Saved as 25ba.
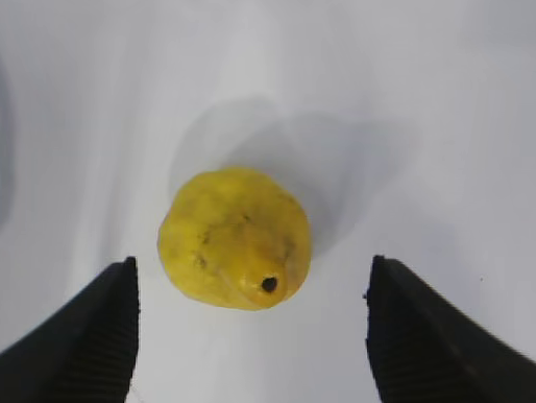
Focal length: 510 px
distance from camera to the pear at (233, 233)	0.223 m
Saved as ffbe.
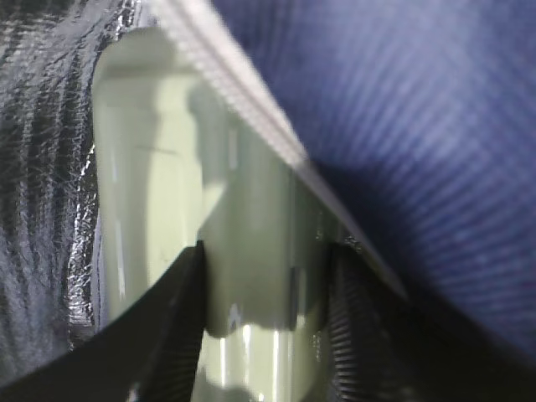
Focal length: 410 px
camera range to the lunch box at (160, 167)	0.124 m
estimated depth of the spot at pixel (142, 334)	0.075 m
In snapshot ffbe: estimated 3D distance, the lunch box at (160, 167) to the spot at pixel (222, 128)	0.032 m
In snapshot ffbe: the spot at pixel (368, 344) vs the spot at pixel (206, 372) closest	the spot at pixel (368, 344)
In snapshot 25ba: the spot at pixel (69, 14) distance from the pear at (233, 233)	0.160 m
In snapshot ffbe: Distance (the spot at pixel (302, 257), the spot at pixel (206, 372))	0.045 m
